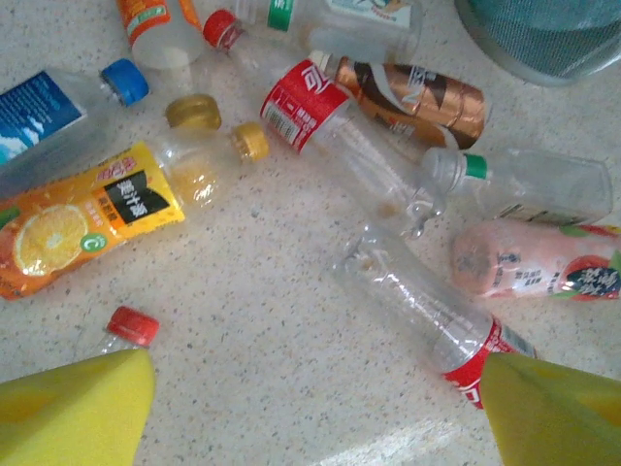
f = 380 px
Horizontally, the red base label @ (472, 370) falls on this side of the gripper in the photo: right
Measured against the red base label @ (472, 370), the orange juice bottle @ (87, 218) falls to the left in the image.
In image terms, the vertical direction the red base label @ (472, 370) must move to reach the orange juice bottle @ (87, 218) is up.
